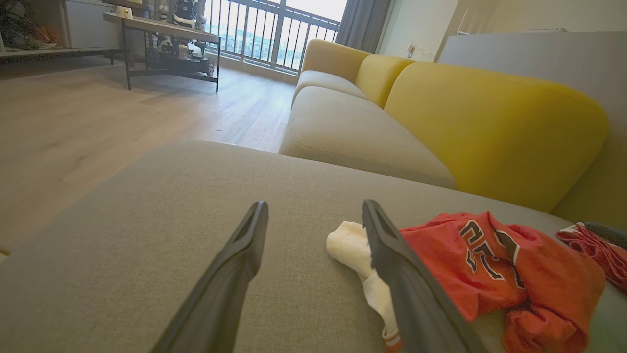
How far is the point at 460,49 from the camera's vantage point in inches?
59.95

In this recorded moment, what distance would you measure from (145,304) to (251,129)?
5.080 ft

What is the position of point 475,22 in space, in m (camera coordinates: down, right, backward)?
(-1.164, 1.136, -1.631)

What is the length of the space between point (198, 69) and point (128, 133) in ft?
5.771

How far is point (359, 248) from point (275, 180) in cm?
18.8

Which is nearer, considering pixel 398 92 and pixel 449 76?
pixel 449 76

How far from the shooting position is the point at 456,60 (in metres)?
1.539

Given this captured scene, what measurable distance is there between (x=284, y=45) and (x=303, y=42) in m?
0.297

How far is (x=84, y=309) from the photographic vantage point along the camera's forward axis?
177 mm

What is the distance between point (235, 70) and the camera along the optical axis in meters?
3.468

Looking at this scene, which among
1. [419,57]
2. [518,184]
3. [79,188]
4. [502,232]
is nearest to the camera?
[502,232]

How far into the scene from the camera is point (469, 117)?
83.9 centimetres

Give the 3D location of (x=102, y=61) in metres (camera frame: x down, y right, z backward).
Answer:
(-1.199, -2.025, -2.177)

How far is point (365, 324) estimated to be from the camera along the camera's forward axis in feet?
0.716

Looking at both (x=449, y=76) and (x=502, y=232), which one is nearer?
(x=502, y=232)

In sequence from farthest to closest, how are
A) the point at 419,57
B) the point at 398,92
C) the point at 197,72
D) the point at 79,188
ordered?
the point at 197,72, the point at 419,57, the point at 398,92, the point at 79,188

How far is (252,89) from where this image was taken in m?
2.721

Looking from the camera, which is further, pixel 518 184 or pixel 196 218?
pixel 518 184

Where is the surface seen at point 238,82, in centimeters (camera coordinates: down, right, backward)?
(-125.4, -90.7, -285.4)

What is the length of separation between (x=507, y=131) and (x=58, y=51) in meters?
2.721

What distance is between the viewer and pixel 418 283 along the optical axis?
0.219 ft

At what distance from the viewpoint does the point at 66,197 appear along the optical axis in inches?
29.31

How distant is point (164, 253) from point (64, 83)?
7.036 ft
